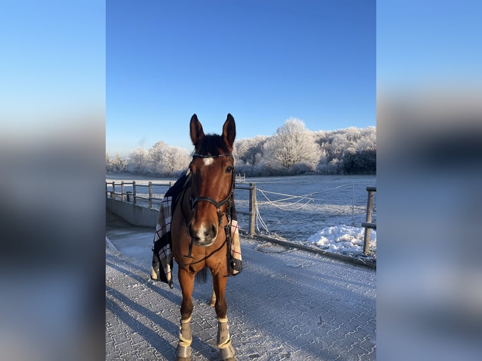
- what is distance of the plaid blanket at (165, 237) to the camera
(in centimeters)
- 272.2cm
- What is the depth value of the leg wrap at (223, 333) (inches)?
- 98.1in
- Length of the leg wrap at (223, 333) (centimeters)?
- 23.7cm
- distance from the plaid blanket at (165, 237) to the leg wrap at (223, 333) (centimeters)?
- 92.7cm
